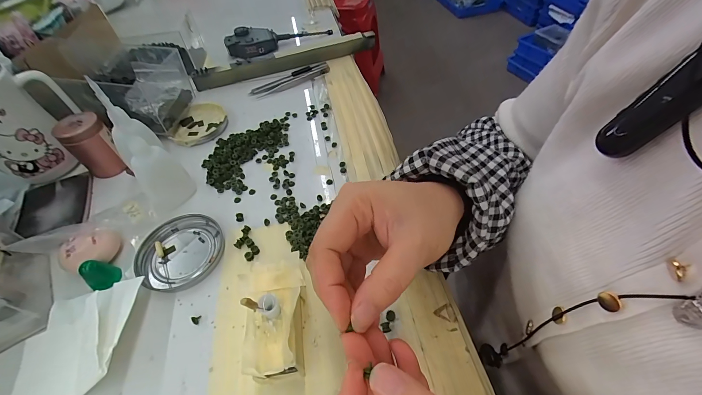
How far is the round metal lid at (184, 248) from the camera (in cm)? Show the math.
Opposite edges: (135, 254), (222, 254)
Real size: about 8.4 cm
Size in pixels = 222 - 135 = 87 px
Focal length: about 310 px
Distance from the camera = focal length * real size / size in pixels = 310 * 8.4 / 87 = 29.9 cm
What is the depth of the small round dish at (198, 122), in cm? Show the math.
Opposite edges: (174, 127), (226, 127)
Real size: about 7.0 cm
Size in pixels = 226 - 174 = 52 px
Distance from the camera = focal length * real size / size in pixels = 310 * 7.0 / 52 = 41.7 cm
